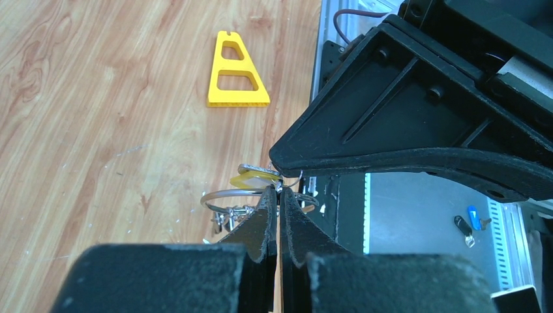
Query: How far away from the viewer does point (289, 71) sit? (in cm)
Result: 49.5
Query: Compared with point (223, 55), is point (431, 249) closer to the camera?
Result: no
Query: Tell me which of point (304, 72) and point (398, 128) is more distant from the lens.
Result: point (304, 72)
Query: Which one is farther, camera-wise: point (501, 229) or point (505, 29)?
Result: point (501, 229)
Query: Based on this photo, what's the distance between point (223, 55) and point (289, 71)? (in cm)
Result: 11.8
